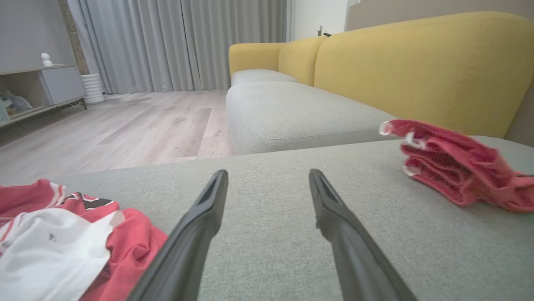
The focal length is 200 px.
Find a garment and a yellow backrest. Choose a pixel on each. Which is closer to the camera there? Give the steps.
Garment: at (462, 167), depth ≈ 23.1 cm
Yellow backrest: at (297, 57), depth ≈ 186.7 cm
Comparison: 23.1 < 186.7
Closer: garment
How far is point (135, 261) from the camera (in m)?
0.154
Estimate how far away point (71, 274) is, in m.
0.136
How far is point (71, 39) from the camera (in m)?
2.296
